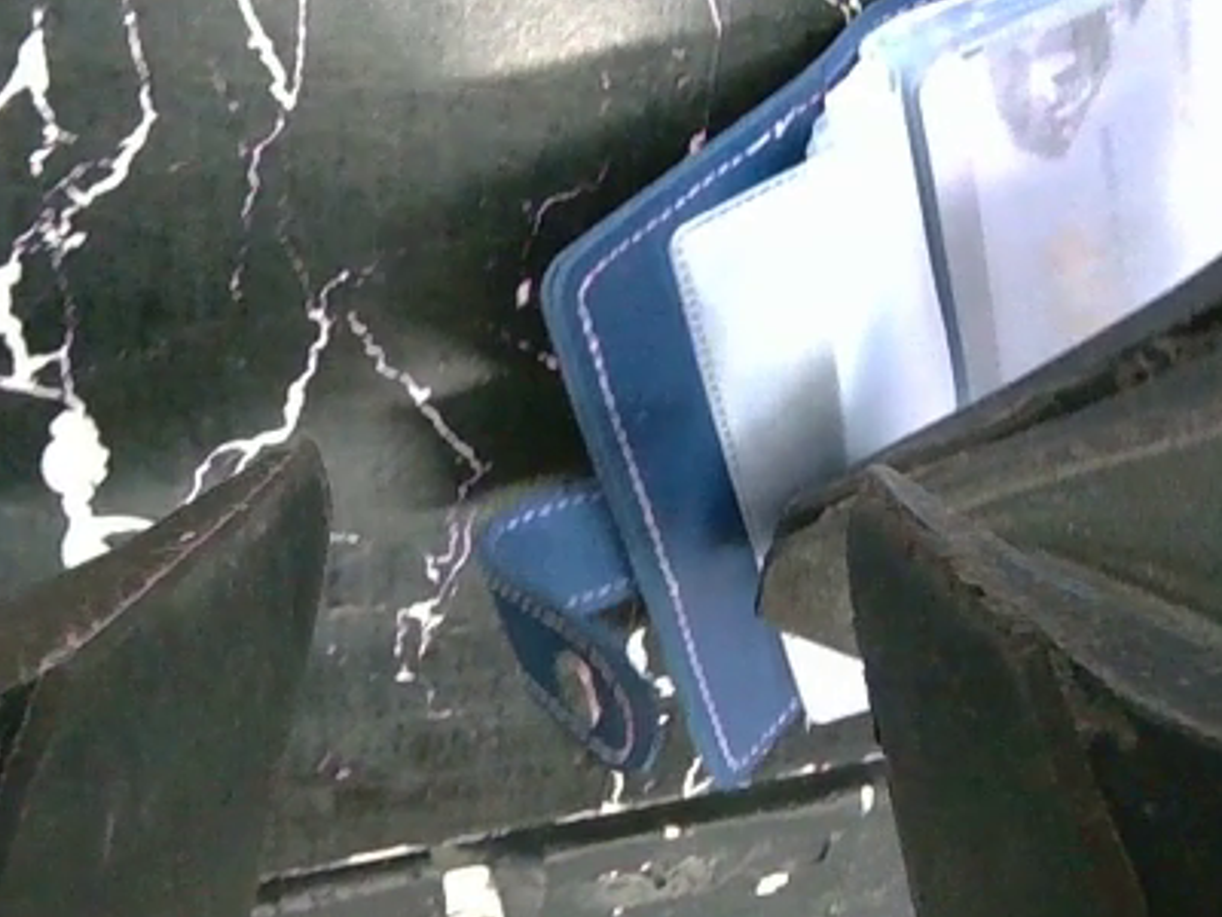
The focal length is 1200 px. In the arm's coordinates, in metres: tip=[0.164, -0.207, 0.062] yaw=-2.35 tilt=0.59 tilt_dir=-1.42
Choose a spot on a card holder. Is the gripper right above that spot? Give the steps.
Card holder: at (838, 273)
Spot straight below the gripper: (475, 352)
Error right in the image: about 0.053 m
Error up in the image: about 0.013 m
Image right, in the arm's axes = (cos(yaw), sin(yaw)) = (cos(-2.35), sin(-2.35)) = (-0.703, -0.711)
Image up, in the arm's axes = (-sin(yaw), cos(yaw)) = (0.711, -0.703)
Move = error right * image right + error up * image up = 0.053 * (-0.703, -0.711) + 0.013 * (0.711, -0.703) = (-0.028, -0.047) m
Goal = tip + move = (0.164, -0.207) + (-0.028, -0.047) = (0.136, -0.254) m
Length of the move = sqrt((-0.028)^2 + (-0.047)^2) = 0.055 m
Lined up (within 0.02 m)? 0.055 >= 0.02, so no
